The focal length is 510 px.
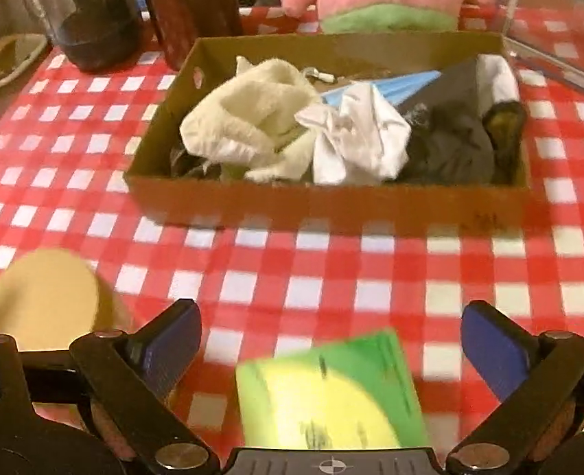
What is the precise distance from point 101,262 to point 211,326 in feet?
0.45

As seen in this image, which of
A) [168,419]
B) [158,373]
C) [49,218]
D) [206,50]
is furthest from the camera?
[206,50]

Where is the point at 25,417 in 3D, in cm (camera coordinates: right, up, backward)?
(-4.2, -2.9, -6.9)

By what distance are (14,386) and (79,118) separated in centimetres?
58.9

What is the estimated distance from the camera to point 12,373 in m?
0.08

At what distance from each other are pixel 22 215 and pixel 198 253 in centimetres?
23.0

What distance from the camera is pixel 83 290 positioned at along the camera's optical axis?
281 mm

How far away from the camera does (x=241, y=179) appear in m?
0.42

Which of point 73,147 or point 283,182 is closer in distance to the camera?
point 283,182

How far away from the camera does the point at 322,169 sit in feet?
1.39

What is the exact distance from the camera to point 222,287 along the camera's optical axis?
0.42m

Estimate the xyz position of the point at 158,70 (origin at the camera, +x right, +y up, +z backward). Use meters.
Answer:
(-0.177, 0.214, -0.629)

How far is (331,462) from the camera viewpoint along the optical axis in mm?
64

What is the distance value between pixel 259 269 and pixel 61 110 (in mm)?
384

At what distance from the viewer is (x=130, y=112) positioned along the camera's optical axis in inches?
23.10

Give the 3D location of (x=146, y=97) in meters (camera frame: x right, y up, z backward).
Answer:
(-0.182, 0.169, -0.599)

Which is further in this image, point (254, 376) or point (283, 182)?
point (283, 182)

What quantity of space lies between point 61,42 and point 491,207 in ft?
1.91

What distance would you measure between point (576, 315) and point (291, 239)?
243 mm

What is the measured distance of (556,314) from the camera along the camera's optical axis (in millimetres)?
351

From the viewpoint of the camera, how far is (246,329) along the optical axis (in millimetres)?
397

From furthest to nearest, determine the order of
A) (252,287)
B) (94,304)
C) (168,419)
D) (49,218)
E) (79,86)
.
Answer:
(79,86) > (49,218) > (252,287) > (94,304) > (168,419)

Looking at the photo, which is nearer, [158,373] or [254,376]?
[158,373]
